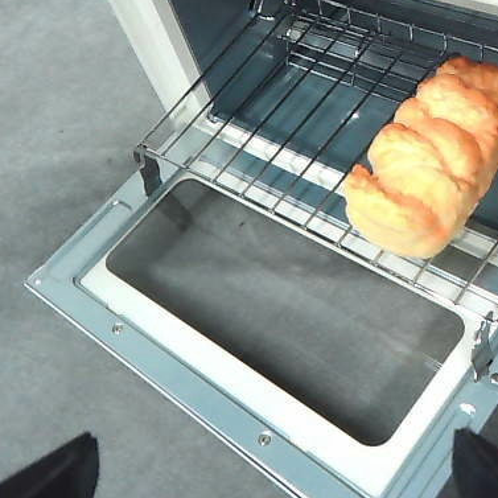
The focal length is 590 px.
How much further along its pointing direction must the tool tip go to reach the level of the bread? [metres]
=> 0.175 metres.
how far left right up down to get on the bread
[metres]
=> Right 0.073 metres; up 0.036 metres.
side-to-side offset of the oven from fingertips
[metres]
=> Right 0.037 metres.
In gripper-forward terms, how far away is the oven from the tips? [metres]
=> 0.236 metres.
